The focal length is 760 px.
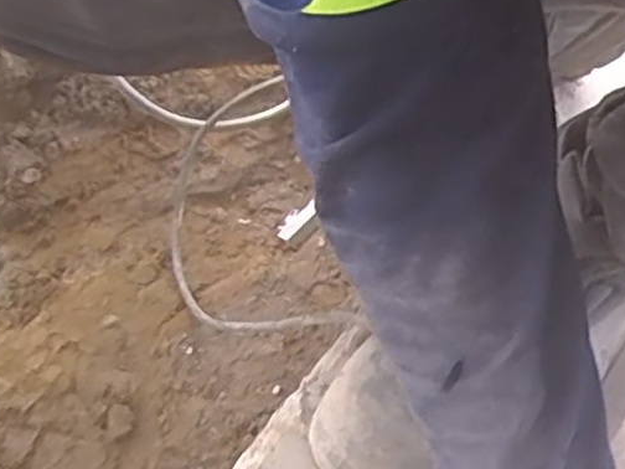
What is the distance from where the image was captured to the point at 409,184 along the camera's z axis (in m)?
0.282

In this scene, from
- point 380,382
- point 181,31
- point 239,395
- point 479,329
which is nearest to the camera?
point 479,329

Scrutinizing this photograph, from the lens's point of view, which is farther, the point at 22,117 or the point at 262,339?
the point at 22,117

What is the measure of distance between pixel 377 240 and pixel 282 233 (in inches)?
16.12

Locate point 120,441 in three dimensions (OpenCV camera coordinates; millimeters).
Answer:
(-146, 159, 572)

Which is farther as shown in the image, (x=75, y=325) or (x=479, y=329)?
(x=75, y=325)

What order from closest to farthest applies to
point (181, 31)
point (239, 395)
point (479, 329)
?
point (479, 329) < point (181, 31) < point (239, 395)

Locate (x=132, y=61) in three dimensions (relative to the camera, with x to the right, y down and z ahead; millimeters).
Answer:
(-108, -102, 477)

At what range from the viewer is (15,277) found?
0.660m

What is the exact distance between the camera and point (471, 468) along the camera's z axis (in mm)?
299

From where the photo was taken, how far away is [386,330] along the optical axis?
1.004 ft

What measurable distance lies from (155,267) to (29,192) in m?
0.129

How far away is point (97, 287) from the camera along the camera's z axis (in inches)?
25.90

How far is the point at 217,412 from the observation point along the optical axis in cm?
57.7

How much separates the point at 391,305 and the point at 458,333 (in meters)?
0.029

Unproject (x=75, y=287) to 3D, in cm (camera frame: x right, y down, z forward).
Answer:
(-20.3, 4.7, 65.8)

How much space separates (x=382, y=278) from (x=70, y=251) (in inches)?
17.88

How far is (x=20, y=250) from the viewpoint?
0.672m

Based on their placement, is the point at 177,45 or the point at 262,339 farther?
the point at 262,339

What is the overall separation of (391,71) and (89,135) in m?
0.508

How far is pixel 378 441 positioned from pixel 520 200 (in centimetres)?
16.1

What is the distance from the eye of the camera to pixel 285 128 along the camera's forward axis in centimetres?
75.6

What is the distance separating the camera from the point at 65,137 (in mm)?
704
